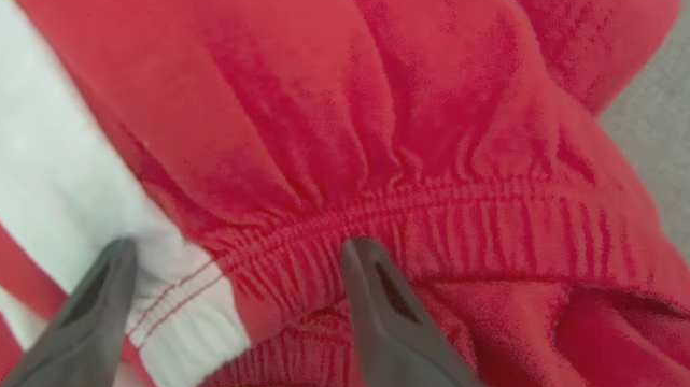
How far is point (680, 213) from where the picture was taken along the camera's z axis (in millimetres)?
164

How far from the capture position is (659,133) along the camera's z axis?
0.171 meters

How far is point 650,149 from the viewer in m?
0.168

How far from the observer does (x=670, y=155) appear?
0.557 ft
